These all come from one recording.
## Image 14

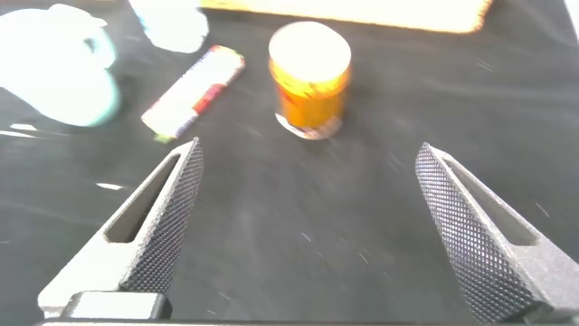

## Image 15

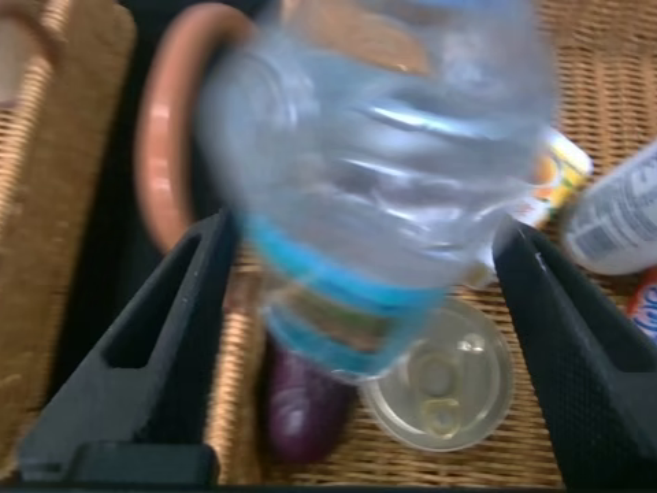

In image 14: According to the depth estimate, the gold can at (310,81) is 9.2 inches from the camera.
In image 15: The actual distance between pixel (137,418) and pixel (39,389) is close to 8.1 inches.
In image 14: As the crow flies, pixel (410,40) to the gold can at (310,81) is 7.8 inches.
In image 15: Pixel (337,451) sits 8.6 inches from the camera.
